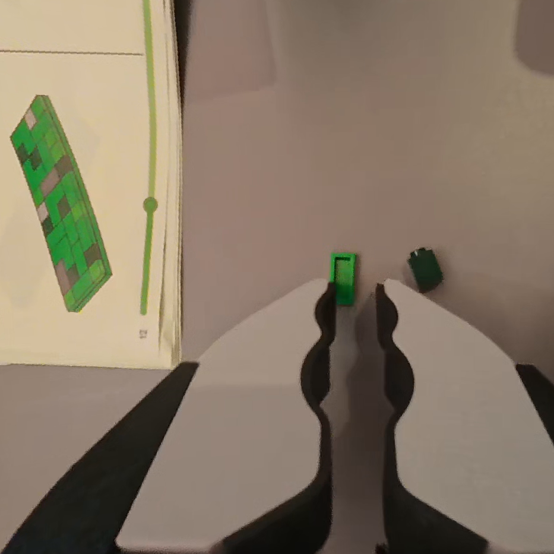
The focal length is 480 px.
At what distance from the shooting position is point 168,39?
0.162 metres

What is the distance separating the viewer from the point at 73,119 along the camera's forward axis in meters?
0.173

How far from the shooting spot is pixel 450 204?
144 mm

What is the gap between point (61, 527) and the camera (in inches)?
2.69

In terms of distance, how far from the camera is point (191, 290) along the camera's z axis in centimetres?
16.4

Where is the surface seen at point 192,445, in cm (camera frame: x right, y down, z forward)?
(-1.3, 2.8, 7.9)

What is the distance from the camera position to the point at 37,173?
177mm

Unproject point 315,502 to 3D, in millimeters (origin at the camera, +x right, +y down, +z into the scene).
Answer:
(6, 33, 67)

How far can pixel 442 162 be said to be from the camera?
14.5 cm

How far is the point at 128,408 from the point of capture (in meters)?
0.168

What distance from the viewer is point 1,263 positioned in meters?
0.179

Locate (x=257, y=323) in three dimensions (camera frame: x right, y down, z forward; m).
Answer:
(-0.003, 0.011, 0.109)
